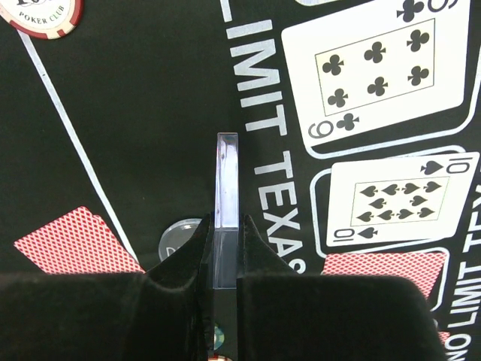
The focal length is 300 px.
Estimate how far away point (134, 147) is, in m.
0.165
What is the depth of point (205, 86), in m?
0.150
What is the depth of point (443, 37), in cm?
14.2
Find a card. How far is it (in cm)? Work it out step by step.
Pixel: (408, 198)
Edges: (329, 205), (466, 194)
Span in the image = sqrt((466 - 329)^2 + (205 - 194)^2) = 137 px
Physical span ≈ 8.8 cm
Distance = focal length * physical span / span in the image = 300 * 8.8 / 137 = 19.3 cm
